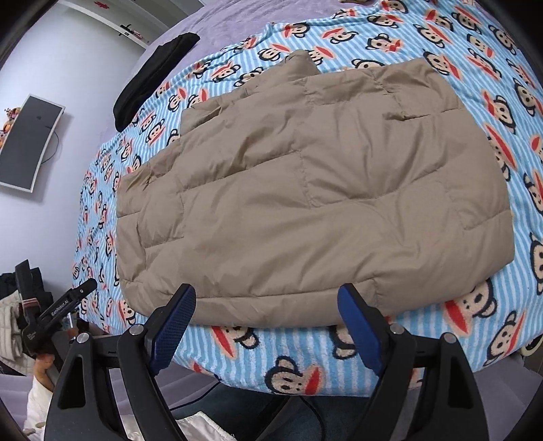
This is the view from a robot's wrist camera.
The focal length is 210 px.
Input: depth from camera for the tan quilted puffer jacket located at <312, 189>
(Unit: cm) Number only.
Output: 17.8
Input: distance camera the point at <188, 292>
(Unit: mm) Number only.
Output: 99
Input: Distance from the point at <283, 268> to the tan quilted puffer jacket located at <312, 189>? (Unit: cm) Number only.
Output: 7.3
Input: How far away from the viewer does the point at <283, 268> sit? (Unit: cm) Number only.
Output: 17.3
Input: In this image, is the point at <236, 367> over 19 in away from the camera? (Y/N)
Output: N
